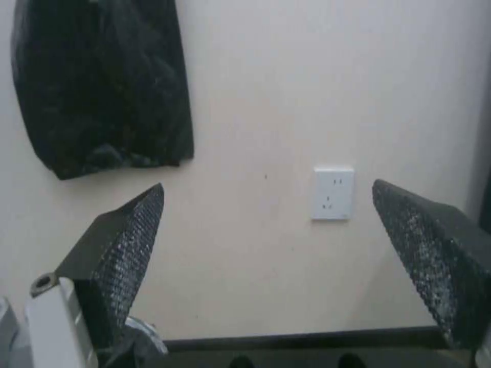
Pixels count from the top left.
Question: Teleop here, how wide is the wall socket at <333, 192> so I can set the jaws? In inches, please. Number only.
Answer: 4.0

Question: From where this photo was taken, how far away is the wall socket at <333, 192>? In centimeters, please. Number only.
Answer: 58.1

